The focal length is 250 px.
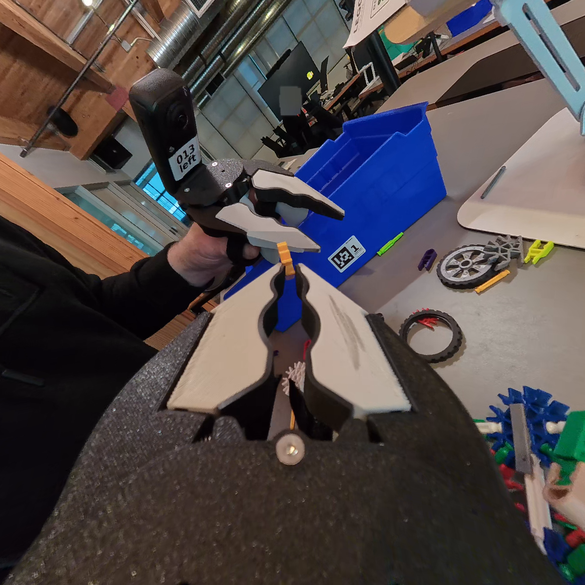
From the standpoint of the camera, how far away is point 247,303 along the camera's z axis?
0.10 m

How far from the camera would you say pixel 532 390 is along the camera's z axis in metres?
0.12

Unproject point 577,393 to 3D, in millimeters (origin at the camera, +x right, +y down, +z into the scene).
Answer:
(149, 53, 128)

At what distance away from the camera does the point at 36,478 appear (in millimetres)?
172

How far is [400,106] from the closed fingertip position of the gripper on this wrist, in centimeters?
65.3

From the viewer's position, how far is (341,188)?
249mm

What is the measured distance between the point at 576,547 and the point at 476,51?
0.72m

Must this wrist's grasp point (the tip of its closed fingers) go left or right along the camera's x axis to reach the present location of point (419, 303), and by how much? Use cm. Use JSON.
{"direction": "right", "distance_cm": 11.6}

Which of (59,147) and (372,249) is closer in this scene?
(372,249)

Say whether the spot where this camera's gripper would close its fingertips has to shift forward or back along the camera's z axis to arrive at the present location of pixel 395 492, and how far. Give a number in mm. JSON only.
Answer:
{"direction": "back", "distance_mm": 107}

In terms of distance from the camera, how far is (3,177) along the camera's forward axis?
53.7 centimetres

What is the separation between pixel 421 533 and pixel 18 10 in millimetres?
4328

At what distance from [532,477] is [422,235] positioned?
0.23 metres

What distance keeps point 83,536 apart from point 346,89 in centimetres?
438.8

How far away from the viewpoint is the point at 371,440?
0.198ft

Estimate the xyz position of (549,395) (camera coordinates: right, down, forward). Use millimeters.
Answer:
(117, 47, 112)

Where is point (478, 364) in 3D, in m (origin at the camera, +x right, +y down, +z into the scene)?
(0.125, 0.049, 0.165)

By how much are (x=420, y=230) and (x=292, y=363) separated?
215 mm

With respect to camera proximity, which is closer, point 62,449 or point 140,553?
point 140,553

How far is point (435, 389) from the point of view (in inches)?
2.69

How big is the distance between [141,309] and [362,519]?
1.277 ft

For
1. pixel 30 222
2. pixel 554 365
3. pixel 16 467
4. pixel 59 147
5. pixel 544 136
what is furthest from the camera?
pixel 59 147

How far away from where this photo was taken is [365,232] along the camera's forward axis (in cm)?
28.5

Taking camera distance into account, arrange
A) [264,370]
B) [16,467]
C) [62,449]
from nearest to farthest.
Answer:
[264,370], [16,467], [62,449]

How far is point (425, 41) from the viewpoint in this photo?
1.79m

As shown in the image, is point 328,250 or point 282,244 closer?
point 282,244

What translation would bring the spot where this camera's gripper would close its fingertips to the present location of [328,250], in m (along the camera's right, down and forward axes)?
(0.042, -0.034, 0.133)
